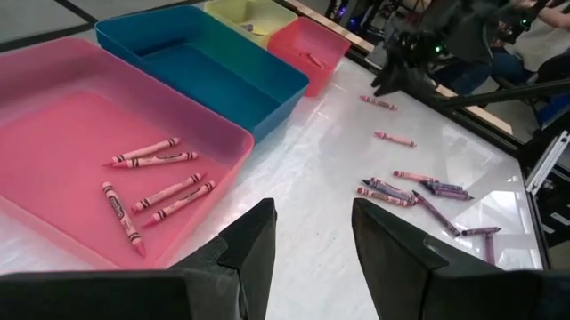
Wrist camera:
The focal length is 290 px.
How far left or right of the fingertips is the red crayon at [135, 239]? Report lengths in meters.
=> left 0.152 m
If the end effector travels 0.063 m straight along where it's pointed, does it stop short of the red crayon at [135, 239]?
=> yep
